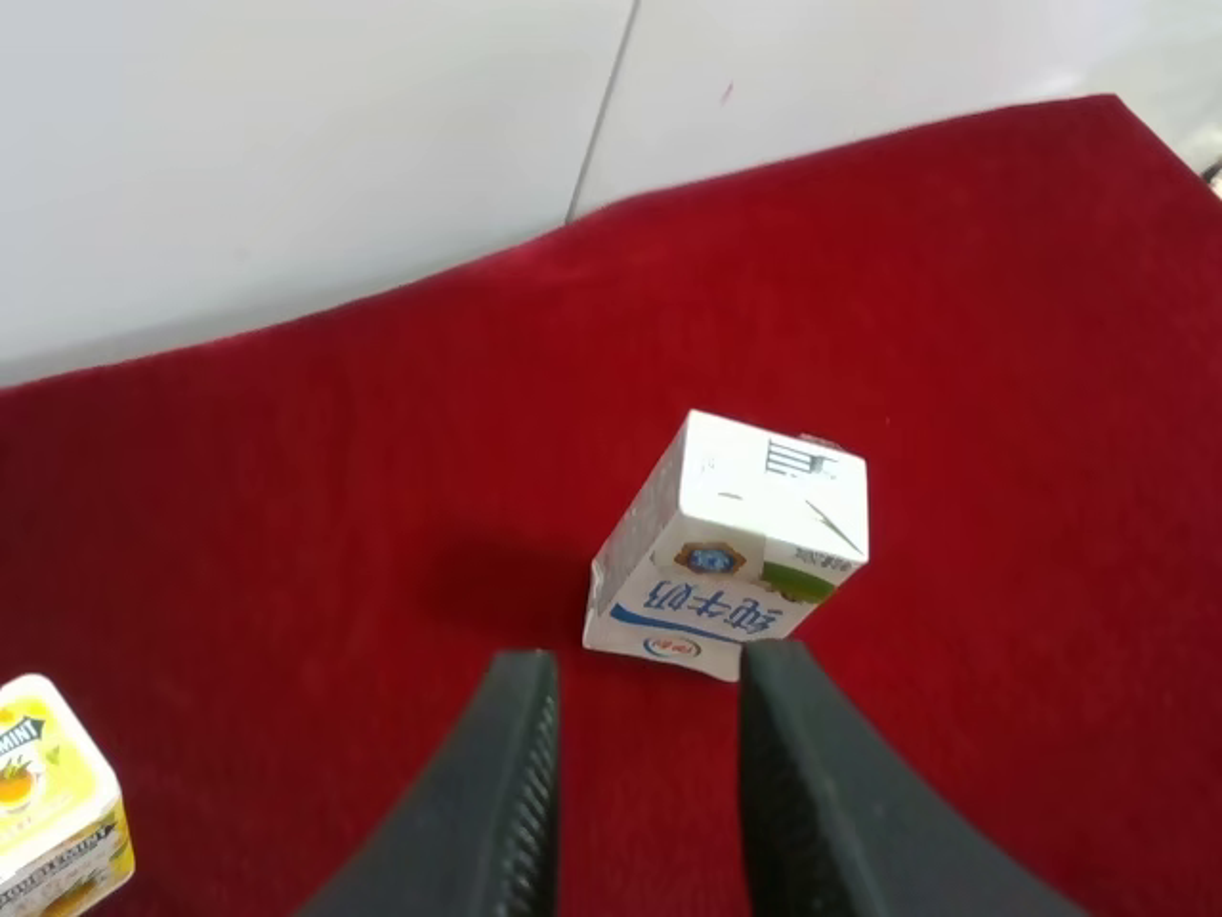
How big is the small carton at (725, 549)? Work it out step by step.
True size ≈ 8.3 cm
Opposite edges: (620, 524), (844, 579)
Size in the image = √((844 - 620)² + (579 - 524)²) = 231 px
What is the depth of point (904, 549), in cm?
50.7
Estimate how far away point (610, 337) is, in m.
0.528
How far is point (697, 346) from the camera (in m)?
0.540
